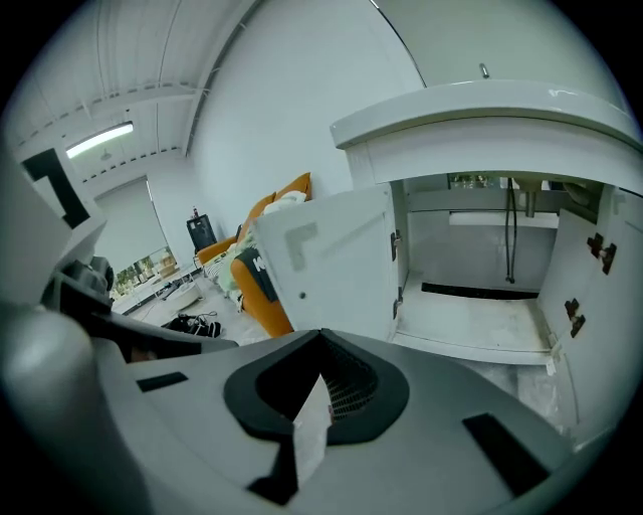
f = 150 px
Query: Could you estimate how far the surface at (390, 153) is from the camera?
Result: Along the camera's viewing axis, the surface at (390, 153) is 24.2 centimetres out.
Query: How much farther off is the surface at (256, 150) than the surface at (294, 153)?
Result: The surface at (256, 150) is farther from the camera than the surface at (294, 153) by 20.6 centimetres.
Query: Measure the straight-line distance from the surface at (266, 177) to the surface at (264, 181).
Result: The segment joining the surface at (266, 177) and the surface at (264, 181) has a length of 5.4 centimetres.
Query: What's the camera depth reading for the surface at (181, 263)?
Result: The distance from the camera to the surface at (181, 263) comes out to 251.4 centimetres.
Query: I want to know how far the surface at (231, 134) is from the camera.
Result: The z-distance from the camera to the surface at (231, 134) is 123.3 centimetres.
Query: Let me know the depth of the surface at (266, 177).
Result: Along the camera's viewing axis, the surface at (266, 177) is 118.9 centimetres out.
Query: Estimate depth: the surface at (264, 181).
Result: Along the camera's viewing axis, the surface at (264, 181) is 123.0 centimetres out.
